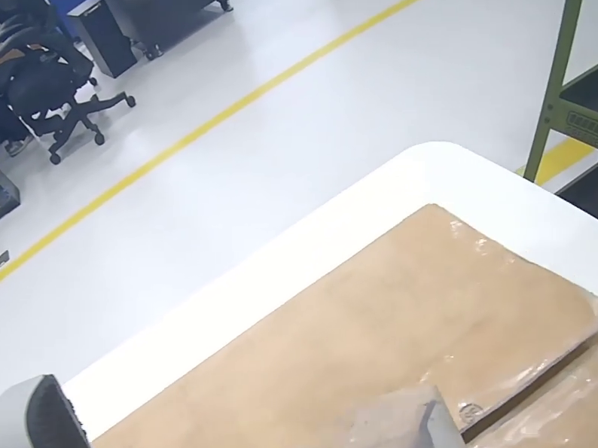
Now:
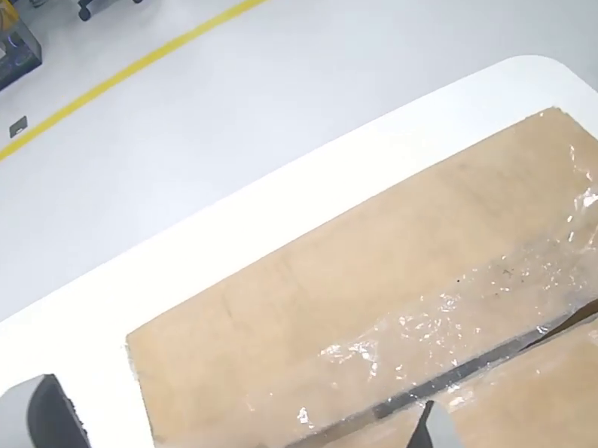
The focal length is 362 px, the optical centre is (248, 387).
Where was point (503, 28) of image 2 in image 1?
[417, 116]
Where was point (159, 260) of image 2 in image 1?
[108, 383]
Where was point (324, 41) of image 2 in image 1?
[263, 156]
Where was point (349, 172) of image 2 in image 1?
[276, 278]
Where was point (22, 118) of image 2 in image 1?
[5, 252]
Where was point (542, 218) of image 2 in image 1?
[427, 325]
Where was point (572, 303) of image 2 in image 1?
[472, 414]
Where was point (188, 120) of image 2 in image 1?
[153, 237]
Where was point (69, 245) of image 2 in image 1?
[50, 361]
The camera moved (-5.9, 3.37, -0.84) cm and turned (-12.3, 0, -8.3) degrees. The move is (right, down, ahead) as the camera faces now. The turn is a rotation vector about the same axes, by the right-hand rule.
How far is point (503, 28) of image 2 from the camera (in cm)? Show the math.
In image 1: (417, 116)
Lens distortion: too large to triangulate
Depth ≈ 114.9 cm
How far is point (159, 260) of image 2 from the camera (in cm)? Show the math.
In image 1: (108, 383)
Lens distortion: small
With the camera's turn undone = (108, 383) rotated by (12.3, 0, 8.3) degrees = (111, 283)
Disparity in x = 111 - 159 = -48 px
Pixels from centre = 111 - 248 = -137 px
Depth = (focal length · move right - pixels from centre · move ahead) / disparity = (362 · (-5.9) - (-137) · (-0.84)) / (-48) = (-2135.8 - 115.08) / (-48) = -2250.88 / (-48) = 46.9 cm
